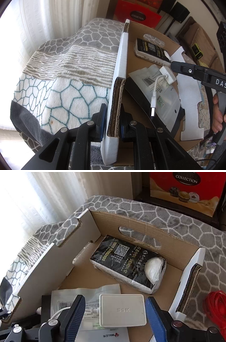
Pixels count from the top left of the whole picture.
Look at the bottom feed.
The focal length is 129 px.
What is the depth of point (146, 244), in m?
0.187
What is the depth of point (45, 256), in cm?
16.0
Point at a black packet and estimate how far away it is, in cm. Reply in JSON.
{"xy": [129, 260], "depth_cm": 17.3}
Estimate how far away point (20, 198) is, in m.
0.283
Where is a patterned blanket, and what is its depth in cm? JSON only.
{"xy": [223, 250], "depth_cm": 17.8}
